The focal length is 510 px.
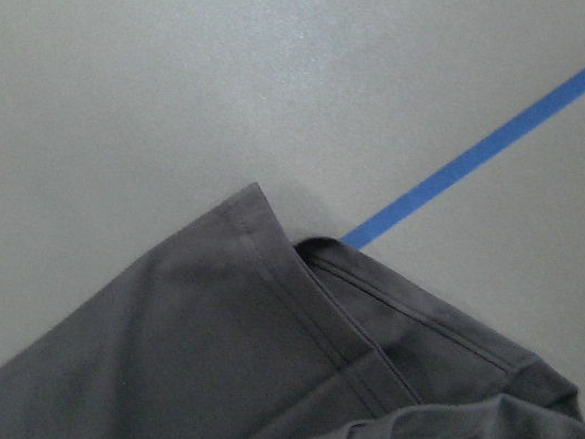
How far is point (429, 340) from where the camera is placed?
0.240 m

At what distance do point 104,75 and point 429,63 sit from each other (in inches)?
6.87

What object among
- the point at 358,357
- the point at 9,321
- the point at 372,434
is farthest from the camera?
the point at 9,321

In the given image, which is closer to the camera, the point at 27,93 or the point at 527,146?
the point at 527,146

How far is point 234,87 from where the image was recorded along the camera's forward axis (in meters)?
0.271

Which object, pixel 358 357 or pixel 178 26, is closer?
pixel 358 357

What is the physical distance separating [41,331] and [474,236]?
226mm

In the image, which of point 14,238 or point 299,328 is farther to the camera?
point 14,238

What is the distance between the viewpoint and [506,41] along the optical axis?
26.2cm

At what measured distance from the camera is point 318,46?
270 millimetres

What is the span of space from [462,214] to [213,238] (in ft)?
0.409

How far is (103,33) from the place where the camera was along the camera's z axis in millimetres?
283

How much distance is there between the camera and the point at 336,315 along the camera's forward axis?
246 mm

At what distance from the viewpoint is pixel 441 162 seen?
25.5cm

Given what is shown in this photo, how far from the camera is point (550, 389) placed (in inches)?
9.11

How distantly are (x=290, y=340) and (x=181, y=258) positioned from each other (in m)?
0.069

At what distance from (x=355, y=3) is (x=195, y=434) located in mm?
236

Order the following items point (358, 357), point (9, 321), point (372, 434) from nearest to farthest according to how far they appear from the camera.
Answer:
point (372, 434) → point (358, 357) → point (9, 321)

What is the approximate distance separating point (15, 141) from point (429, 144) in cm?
22.3

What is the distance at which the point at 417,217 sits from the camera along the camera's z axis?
0.251m

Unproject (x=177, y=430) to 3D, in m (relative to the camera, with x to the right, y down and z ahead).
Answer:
(-0.057, 0.104, 0.248)

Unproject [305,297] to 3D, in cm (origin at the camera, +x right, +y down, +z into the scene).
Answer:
(0.6, 3.9, 24.9)

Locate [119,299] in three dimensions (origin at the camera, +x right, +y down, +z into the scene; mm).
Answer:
(-89, 41, 260)
